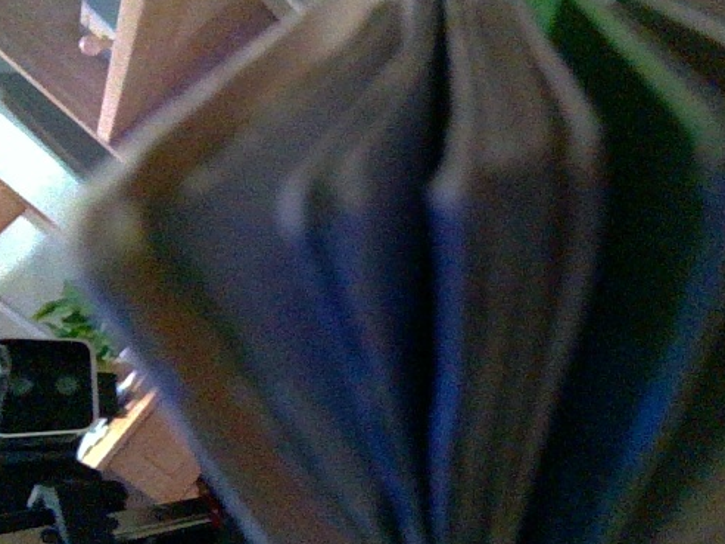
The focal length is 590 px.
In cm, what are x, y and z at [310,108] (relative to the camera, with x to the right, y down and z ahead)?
(-0.5, -1.7, 6.2)

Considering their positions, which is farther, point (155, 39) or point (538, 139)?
point (155, 39)

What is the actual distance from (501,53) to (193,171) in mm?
37

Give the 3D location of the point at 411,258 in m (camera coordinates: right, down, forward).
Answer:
(0.005, -0.001, 0.060)

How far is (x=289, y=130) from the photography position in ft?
0.20

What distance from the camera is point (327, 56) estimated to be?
0.07 m

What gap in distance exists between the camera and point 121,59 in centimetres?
48.4

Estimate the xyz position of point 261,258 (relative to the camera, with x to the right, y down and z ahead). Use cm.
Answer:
(-1.0, -0.1, 5.8)

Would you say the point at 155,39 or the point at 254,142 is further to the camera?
the point at 155,39

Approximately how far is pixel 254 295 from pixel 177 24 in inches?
20.27

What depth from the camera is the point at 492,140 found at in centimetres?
5.7

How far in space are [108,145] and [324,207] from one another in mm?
716

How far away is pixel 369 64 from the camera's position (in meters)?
0.07

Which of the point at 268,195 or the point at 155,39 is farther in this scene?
the point at 155,39

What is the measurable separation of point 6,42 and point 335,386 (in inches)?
29.66

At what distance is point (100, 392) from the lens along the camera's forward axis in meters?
0.24

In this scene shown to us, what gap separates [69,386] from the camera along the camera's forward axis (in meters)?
0.24

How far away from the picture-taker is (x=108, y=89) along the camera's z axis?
1.818 feet

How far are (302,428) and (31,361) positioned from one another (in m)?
0.21

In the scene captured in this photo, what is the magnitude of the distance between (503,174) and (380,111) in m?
0.01

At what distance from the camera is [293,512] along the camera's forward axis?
64 mm
